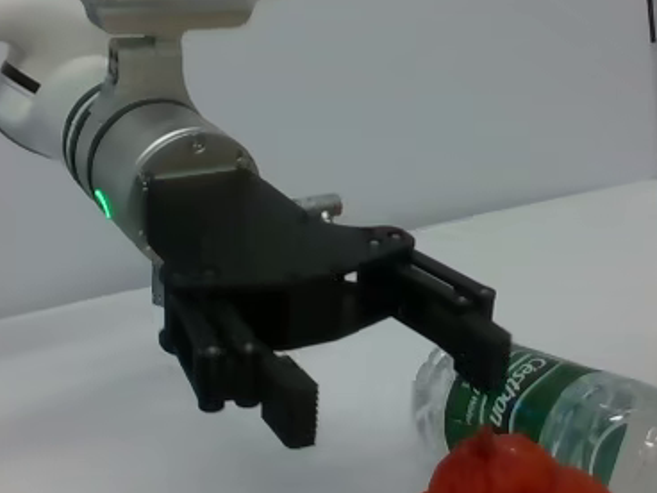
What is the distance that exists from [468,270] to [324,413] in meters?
0.23

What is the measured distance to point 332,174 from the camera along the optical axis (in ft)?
2.96

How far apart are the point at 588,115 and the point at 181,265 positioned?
691mm

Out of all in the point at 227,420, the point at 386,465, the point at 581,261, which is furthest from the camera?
the point at 581,261

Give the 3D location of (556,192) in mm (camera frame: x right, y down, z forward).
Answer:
(198, -48, 945)

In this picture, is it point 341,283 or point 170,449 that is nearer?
point 341,283

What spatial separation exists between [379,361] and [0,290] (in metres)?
0.36

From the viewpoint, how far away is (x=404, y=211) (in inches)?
36.28

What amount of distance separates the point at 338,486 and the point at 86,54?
23.3 centimetres

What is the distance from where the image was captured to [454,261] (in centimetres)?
80.0

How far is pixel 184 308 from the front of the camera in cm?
29.4

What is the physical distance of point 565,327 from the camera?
645 millimetres

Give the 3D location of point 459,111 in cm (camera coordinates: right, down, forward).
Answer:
(11.1, -11.4, 91.0)

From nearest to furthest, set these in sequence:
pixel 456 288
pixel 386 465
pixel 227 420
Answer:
pixel 456 288 < pixel 386 465 < pixel 227 420

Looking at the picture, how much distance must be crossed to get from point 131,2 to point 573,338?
373 mm

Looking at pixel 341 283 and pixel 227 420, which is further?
pixel 227 420

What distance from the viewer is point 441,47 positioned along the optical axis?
2.930ft

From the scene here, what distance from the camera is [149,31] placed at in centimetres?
37.5

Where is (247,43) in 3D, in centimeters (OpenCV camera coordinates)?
(-6.5, -16.3, 85.9)

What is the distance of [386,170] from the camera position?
909 mm

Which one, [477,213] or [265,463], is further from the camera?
[477,213]

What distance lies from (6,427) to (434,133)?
444 millimetres

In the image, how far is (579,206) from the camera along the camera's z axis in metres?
0.90
